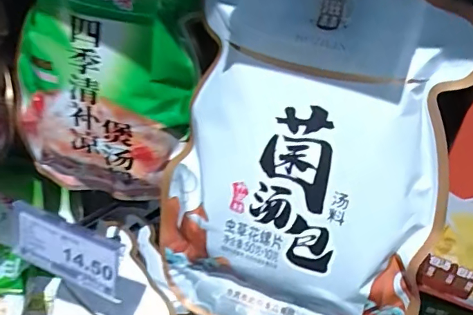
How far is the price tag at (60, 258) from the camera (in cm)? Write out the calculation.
Endpoints: (13, 203), (120, 301)
True span ~ 11.0 cm
Apparent span = sqrt((120 - 13)**2 + (301 - 203)**2) = 145 px
Focal length ~ 460 px
Depth = focal length * true span / apparent span = 460 * 11.0 / 145 = 34.9 cm
